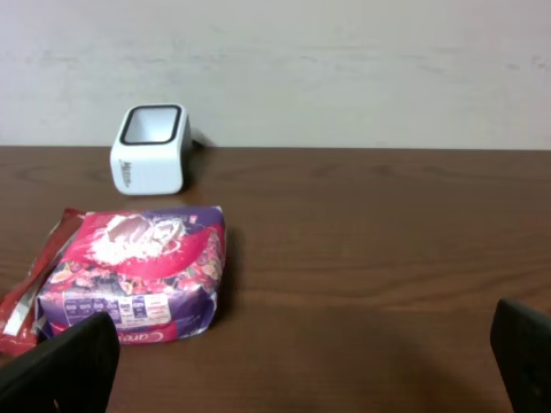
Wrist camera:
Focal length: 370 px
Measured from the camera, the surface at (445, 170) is 20.4 in away.
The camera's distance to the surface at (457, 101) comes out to 21.4 in.
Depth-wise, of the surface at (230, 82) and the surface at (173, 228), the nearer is the surface at (173, 228).
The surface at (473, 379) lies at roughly 9.9 in from the camera.
